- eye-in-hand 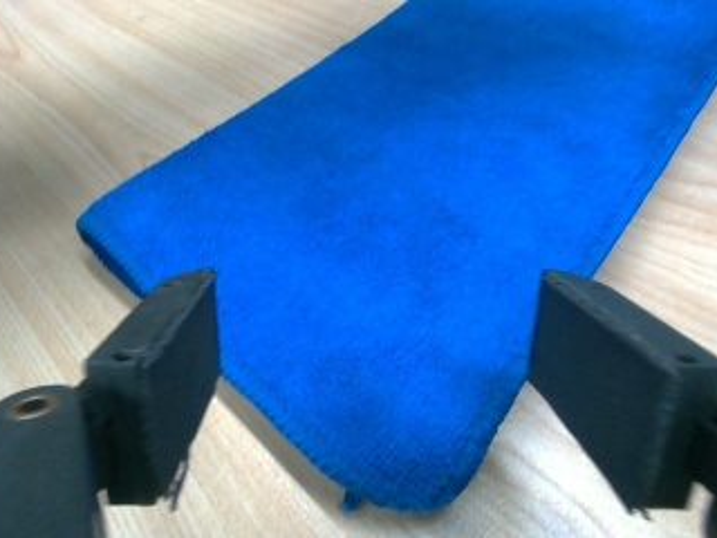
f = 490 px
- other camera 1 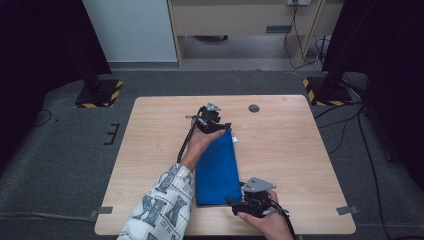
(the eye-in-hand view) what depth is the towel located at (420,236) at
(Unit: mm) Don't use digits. one hundred sixty-five millimetres
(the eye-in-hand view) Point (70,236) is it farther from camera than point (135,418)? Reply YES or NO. YES
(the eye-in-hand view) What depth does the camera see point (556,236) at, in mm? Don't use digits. one hundred sixty-two millimetres
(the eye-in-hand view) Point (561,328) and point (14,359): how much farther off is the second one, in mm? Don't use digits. sixty-seven millimetres
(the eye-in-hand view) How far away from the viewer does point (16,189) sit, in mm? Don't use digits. two hundred six millimetres
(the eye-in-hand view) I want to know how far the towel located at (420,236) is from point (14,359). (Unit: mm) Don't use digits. one hundred forty-two millimetres
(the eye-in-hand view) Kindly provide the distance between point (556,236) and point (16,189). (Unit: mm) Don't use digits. two hundred twenty-one millimetres
